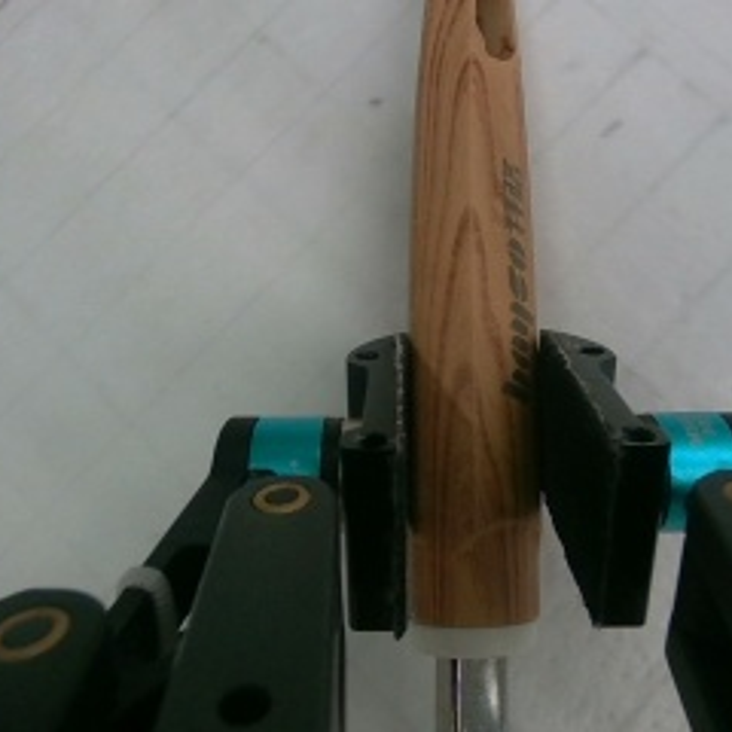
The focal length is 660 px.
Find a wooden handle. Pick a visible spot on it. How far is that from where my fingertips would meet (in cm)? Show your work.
Where the fingertips would meet: at (456, 416), depth ≈ 11.2 cm
Wooden handle: at (474, 529), depth ≈ 8.9 cm
Ahead = object depth − fingertip depth = 8.9 − 11.2 = -2.3 cm
Right of the fingertips ≈ 0.1 cm
Down from the fingertips ≈ 1.3 cm
Straight-line distance = √(ahead² + right² + down²) = √((-2.3)² + 0.1² + 1.3²) = 2.6 cm
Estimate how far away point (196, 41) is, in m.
0.134
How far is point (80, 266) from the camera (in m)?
0.131
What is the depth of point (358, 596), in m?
0.078
